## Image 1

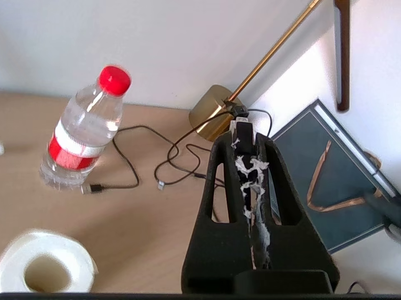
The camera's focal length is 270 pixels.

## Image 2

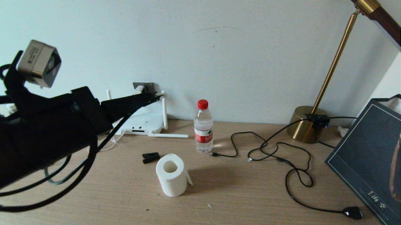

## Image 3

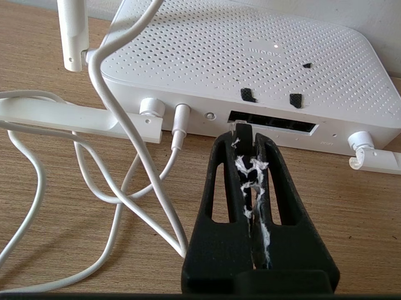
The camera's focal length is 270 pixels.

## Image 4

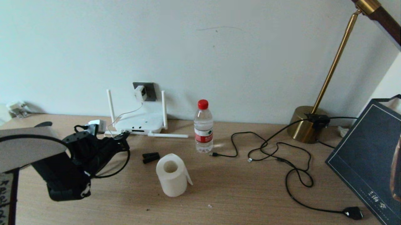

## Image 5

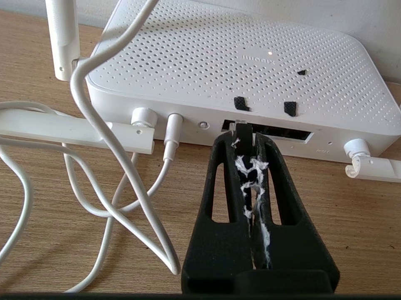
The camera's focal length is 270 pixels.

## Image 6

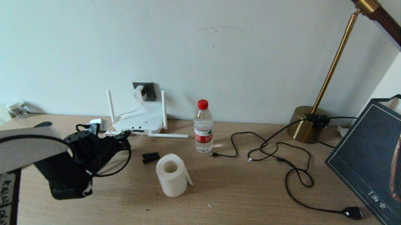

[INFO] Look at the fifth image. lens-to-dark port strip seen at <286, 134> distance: 6.8 inches
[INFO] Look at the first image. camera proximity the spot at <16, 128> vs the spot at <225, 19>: The spot at <16, 128>
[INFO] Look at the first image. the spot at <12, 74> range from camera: 18.1 inches
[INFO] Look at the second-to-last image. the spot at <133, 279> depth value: 5.1 inches
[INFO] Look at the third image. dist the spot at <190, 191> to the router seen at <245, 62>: 3.5 inches
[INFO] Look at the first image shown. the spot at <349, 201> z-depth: 23.8 inches
